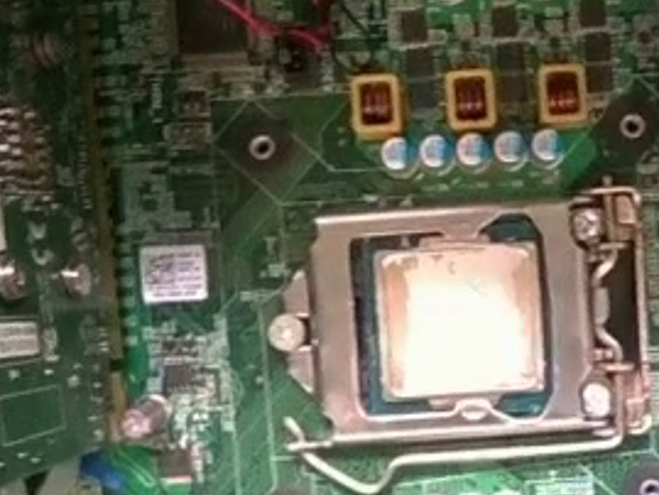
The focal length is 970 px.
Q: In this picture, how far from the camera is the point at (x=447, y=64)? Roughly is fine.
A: 199 mm
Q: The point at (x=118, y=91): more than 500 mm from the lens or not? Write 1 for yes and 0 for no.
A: 0
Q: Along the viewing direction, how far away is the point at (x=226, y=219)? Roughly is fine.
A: 203 mm
